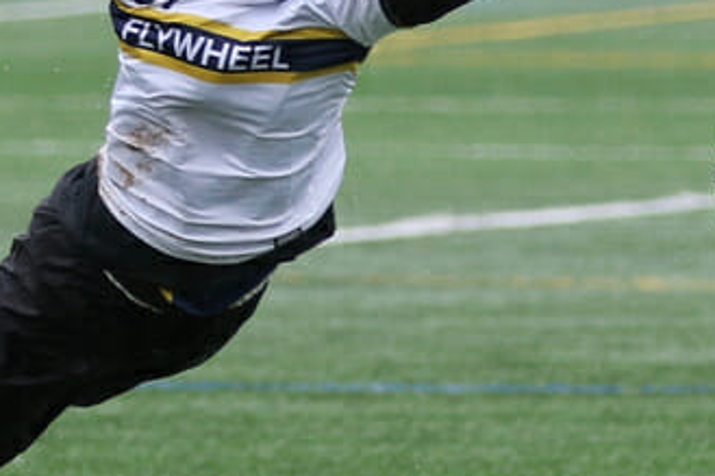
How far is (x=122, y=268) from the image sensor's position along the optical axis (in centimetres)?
1226

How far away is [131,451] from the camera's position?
18.3m

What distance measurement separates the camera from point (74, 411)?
19350 millimetres

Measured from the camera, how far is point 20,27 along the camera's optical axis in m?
47.4

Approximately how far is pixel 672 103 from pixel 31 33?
976cm

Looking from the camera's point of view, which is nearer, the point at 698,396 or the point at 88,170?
the point at 88,170

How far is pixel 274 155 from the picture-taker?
11902 mm

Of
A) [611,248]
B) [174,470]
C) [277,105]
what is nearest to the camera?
[277,105]

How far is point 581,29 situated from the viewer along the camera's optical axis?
48125 millimetres

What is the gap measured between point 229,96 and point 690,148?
70.5 ft

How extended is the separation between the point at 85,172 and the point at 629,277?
12163 mm

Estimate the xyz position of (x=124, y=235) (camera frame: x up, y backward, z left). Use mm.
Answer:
(4, -12169, 458)

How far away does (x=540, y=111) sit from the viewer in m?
36.9

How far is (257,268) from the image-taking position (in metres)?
12.2

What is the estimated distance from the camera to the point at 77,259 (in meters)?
12.4

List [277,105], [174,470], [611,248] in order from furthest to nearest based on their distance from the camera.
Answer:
[611,248], [174,470], [277,105]

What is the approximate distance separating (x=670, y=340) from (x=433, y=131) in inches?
509

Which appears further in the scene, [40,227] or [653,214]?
[653,214]

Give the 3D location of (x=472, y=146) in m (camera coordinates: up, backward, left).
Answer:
(0.49, -33.40, -0.62)

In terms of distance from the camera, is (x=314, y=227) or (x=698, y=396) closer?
(x=314, y=227)

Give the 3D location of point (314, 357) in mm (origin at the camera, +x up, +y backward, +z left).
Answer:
(-413, -21344, 150)

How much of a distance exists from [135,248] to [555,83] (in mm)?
28179

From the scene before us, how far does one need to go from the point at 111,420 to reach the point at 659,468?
91.4 inches
